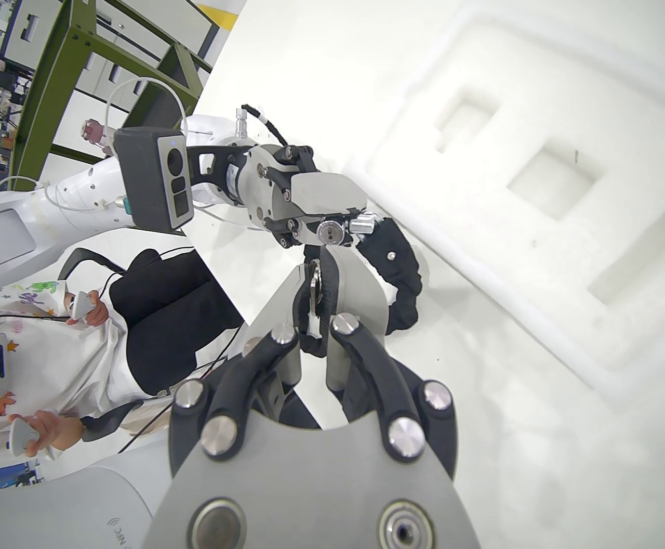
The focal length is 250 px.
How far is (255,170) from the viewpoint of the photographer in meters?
0.221

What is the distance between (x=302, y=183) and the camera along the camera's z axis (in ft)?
0.571

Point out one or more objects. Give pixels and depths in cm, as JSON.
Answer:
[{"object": "white foam tray", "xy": [524, 249], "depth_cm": 19.2}]

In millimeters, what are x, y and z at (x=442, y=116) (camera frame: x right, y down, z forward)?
(113, -139, 227)

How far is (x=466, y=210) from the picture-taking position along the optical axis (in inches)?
8.42

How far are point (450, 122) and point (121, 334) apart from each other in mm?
884

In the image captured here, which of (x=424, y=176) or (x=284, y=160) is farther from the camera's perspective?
(x=424, y=176)

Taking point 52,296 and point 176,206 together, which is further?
point 52,296

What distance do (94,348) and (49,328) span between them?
0.118m

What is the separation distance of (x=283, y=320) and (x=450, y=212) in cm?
19.2

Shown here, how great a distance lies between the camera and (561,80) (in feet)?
0.577

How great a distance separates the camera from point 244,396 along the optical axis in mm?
65

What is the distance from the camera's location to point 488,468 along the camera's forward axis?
0.758 ft

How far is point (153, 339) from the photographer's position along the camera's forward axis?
0.658 meters

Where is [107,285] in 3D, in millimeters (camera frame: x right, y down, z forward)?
(-705, 69, 791)

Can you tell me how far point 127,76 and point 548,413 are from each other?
2030 millimetres

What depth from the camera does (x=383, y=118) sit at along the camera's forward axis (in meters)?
0.247

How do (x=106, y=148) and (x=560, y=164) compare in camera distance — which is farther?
(x=106, y=148)
